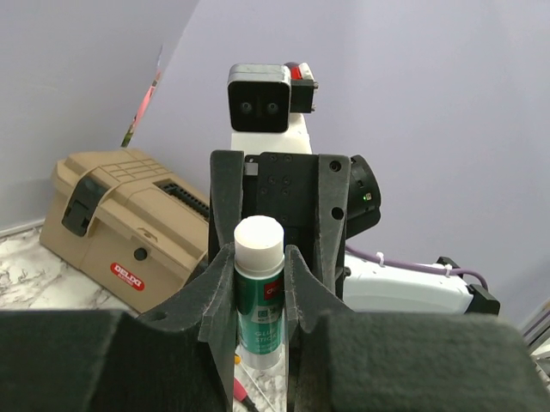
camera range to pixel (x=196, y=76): 80.5 cm.
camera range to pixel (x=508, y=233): 73.4 cm.
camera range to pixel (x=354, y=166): 31.1 cm.
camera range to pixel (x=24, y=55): 51.0 cm.
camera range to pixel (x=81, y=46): 58.9 cm.
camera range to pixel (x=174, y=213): 64.6 cm.
